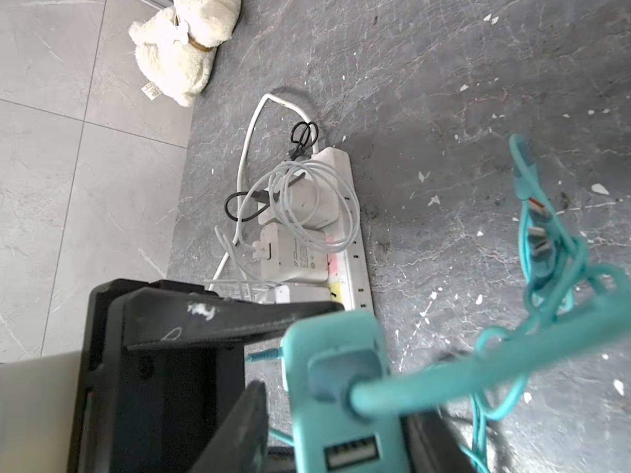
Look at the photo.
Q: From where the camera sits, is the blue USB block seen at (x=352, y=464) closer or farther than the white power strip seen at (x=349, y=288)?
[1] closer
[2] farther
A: [1]
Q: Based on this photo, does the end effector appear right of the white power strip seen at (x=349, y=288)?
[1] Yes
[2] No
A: [2]
